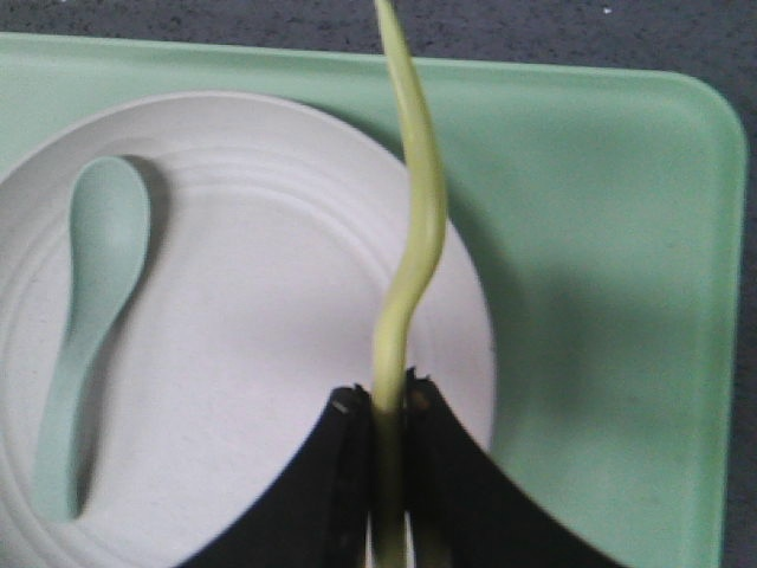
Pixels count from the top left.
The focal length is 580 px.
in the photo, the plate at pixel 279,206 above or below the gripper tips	Above.
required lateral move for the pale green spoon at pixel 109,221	Left.
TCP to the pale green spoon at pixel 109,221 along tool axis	13.6 centimetres.
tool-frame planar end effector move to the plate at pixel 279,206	Left 4.4 centimetres and up 1.0 centimetres.
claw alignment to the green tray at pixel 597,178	Right 8.8 centimetres and up 2.2 centimetres.
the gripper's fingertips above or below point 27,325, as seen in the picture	Below.
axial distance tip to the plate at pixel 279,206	14.1 centimetres.
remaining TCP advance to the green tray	14.3 centimetres.
